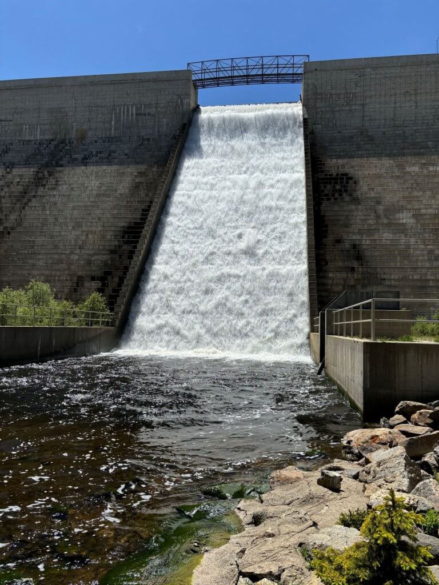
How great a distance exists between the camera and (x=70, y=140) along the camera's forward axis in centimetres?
2944

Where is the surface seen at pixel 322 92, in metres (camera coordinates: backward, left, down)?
(-27.34, -5.76, -11.22)

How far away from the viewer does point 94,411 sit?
7898mm

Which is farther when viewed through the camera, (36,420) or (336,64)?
(336,64)

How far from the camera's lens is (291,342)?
681 inches

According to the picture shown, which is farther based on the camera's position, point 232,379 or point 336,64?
point 336,64

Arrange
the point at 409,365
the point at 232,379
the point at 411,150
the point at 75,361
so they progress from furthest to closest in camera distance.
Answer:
the point at 411,150
the point at 75,361
the point at 232,379
the point at 409,365

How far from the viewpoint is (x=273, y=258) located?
20641mm

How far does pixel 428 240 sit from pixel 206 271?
924 cm

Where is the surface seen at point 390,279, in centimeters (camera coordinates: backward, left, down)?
(-1903, -667, -50)

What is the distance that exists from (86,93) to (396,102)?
18.3 metres

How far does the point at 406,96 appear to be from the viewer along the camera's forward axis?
26000mm

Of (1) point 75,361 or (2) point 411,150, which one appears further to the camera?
(2) point 411,150

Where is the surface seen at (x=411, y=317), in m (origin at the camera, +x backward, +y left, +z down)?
(-17.22, -6.81, 0.90)

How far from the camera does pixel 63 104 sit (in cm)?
3033

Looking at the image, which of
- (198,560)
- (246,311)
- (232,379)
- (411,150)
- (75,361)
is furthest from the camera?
(411,150)

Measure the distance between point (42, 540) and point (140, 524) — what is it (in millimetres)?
726

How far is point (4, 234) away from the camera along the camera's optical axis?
24.1 meters

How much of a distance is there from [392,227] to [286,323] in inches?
269

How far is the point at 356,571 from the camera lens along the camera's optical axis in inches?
95.2

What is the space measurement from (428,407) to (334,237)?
49.9ft

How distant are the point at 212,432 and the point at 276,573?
406cm

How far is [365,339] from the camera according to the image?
303 inches
